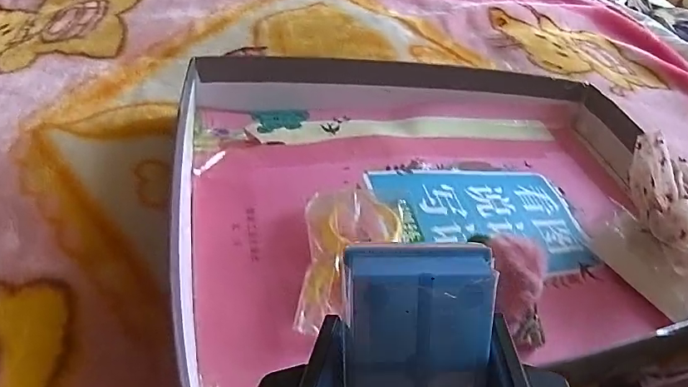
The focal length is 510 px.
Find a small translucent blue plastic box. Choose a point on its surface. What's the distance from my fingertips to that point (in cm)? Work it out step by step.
Where the fingertips would meet: at (408, 341), depth ≈ 13.1 cm
Small translucent blue plastic box: at (418, 303), depth ≈ 9.8 cm
Ahead = object depth − fingertip depth = 9.8 − 13.1 = -3.3 cm
Right of the fingertips ≈ 0.2 cm
Down from the fingertips ≈ -1.6 cm
Distance = √(ahead² + right² + down²) = √((-3.3)² + 0.2² + (-1.6)²) = 3.7 cm
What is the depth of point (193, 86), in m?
0.27
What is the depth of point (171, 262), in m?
0.17
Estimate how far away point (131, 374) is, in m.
0.17
